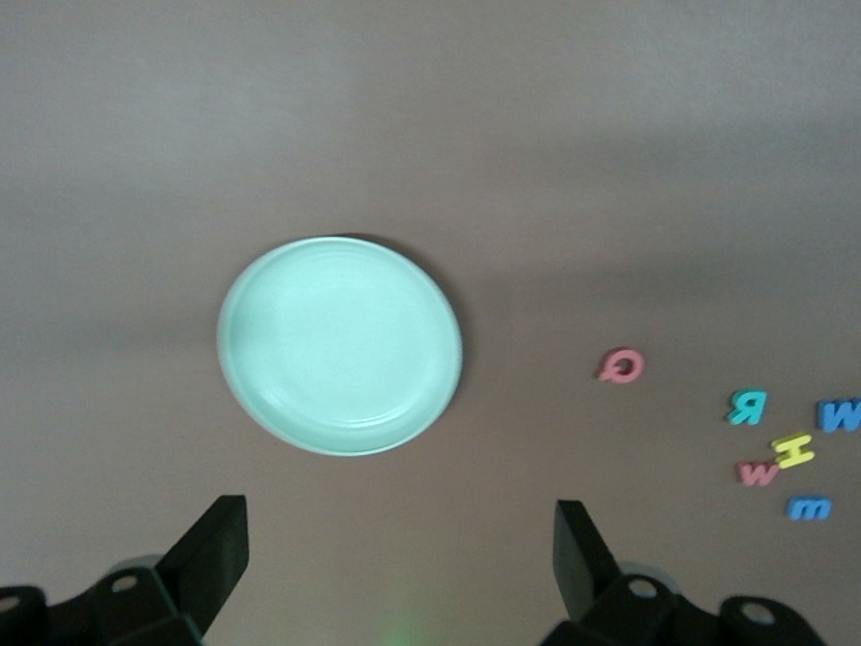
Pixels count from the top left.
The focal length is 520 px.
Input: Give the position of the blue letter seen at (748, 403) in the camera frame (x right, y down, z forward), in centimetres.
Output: (29.3, 6.9, 48.3)
